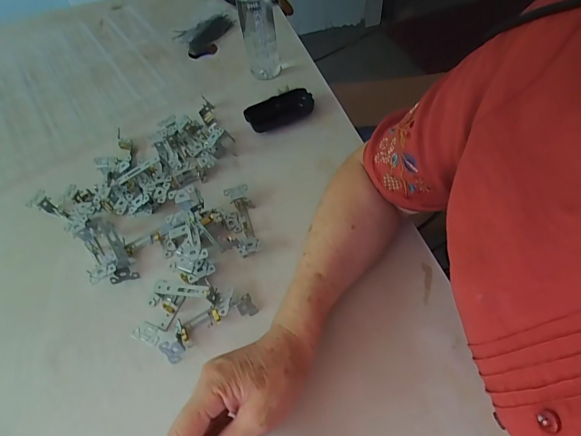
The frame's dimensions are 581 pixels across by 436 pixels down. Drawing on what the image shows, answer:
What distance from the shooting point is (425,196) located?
0.351 meters

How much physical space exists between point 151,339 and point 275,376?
0.161 meters

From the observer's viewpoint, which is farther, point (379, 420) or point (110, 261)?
point (110, 261)

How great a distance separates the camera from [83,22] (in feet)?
2.500

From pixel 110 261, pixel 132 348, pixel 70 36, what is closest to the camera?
pixel 132 348

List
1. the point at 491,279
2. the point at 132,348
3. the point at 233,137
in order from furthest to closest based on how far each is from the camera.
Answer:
the point at 233,137
the point at 132,348
the point at 491,279

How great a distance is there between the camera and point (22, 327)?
0.403m

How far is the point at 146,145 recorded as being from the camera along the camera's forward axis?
1.822 feet

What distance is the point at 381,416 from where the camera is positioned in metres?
0.332

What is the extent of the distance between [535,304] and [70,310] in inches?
17.92

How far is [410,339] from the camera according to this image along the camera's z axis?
367mm

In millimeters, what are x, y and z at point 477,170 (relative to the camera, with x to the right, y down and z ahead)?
(131, -33, 244)

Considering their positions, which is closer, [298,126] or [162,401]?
[162,401]

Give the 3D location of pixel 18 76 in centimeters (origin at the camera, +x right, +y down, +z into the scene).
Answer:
(-52.2, -27.1, 66.9)

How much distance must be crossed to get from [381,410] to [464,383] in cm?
8.6

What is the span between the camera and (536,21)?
0.693ft

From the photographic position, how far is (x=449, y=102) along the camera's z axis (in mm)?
275

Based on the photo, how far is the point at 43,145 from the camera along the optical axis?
1.894 feet

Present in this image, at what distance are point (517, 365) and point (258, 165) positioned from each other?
407 mm

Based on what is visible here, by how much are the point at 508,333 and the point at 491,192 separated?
0.096 metres

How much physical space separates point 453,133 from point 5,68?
33.11 inches

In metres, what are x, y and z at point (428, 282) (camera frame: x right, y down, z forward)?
(0.161, 0.075, 0.406)

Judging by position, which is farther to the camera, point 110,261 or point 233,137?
point 233,137
